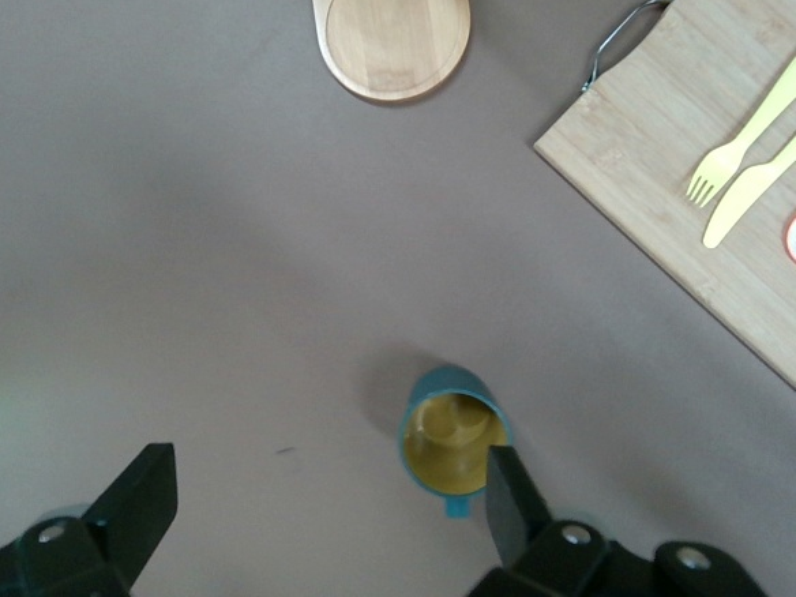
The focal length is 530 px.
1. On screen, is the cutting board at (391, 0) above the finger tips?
Yes.
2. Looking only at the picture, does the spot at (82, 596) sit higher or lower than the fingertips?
In the picture, the spot at (82, 596) appears lower than the fingertips.
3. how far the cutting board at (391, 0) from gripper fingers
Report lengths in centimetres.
43.9 centimeters.
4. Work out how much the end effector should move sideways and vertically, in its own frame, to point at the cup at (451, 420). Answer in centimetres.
The in-plane displacement from the gripper axis to the cup at (451, 420) amounts to 8.9 centimeters to the right and 9.6 centimeters down.
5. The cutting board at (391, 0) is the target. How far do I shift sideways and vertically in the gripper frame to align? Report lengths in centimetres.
Shift 3.5 centimeters to the right and 28.2 centimeters up.
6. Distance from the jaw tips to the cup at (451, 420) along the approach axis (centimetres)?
Estimated 30.6 centimeters.
